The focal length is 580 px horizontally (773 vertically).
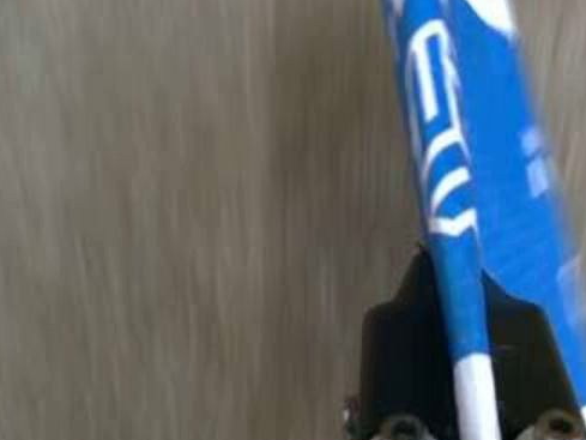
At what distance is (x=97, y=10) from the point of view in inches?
8.86

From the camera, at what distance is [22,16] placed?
0.224 meters

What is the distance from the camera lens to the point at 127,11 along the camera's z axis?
22.5 centimetres

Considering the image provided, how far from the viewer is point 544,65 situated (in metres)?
0.216

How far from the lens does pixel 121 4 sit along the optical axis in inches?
8.89

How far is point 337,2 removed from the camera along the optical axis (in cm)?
22.4

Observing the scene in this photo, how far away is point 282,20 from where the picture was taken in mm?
223

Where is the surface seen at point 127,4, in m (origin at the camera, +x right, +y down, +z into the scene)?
(-0.057, -0.057, 0.226)

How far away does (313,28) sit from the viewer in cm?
22.2

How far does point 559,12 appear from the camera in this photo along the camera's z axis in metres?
0.222

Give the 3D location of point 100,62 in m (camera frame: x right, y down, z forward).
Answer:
(-0.065, -0.040, 0.219)
